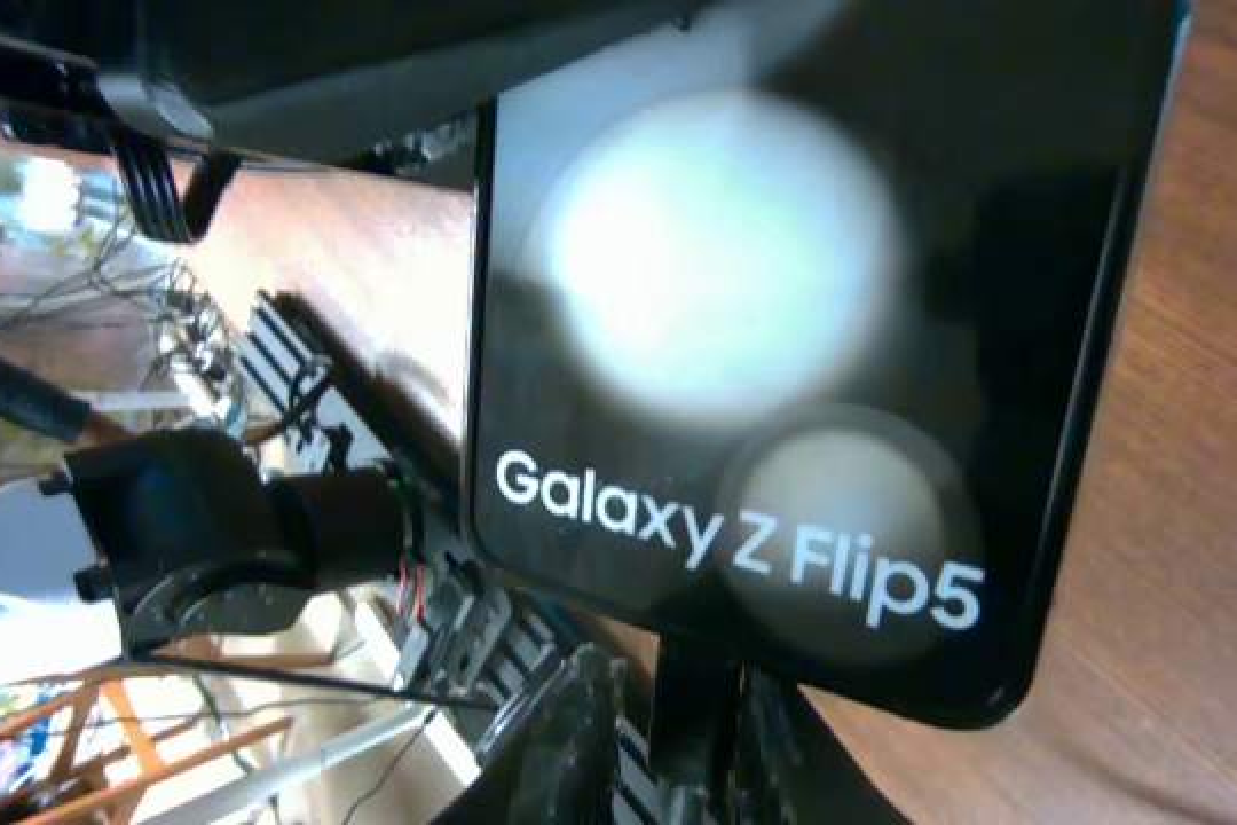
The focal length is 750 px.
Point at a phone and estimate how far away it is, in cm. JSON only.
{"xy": [812, 191], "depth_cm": 7.2}
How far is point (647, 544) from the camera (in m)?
0.09
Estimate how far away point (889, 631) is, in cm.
7.5
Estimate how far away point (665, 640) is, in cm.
8.8
